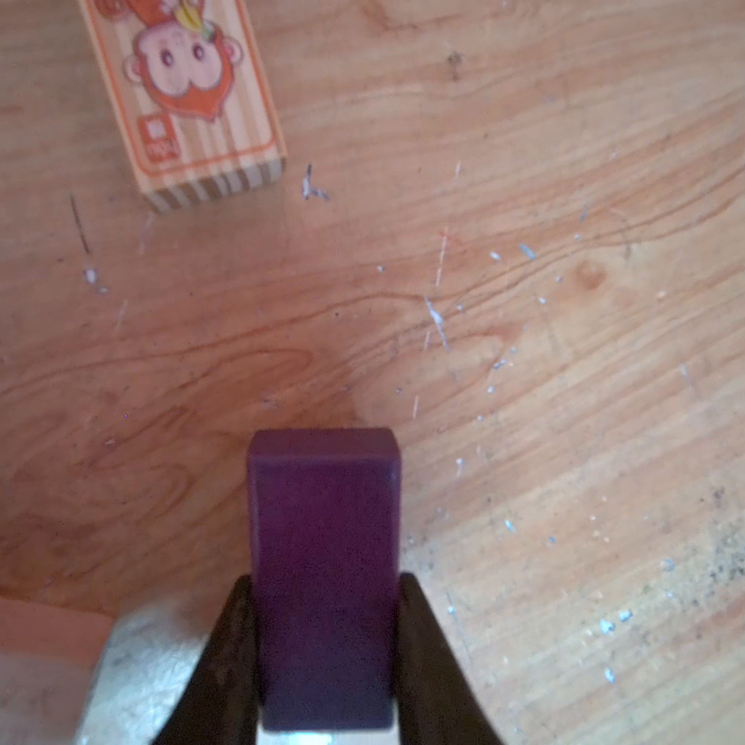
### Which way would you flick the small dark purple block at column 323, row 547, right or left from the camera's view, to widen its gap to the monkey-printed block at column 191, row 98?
right

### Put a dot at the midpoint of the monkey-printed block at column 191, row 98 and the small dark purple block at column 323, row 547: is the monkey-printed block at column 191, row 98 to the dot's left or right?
left

